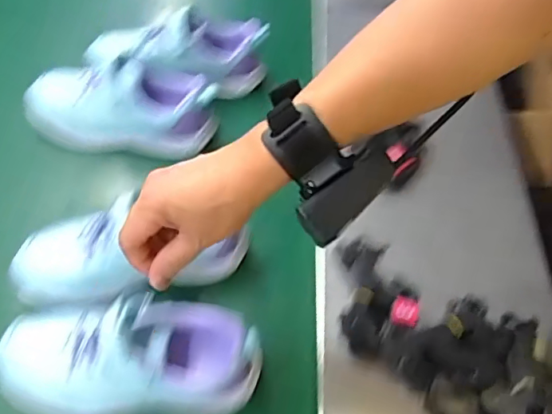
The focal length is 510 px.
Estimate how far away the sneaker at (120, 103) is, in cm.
64.0
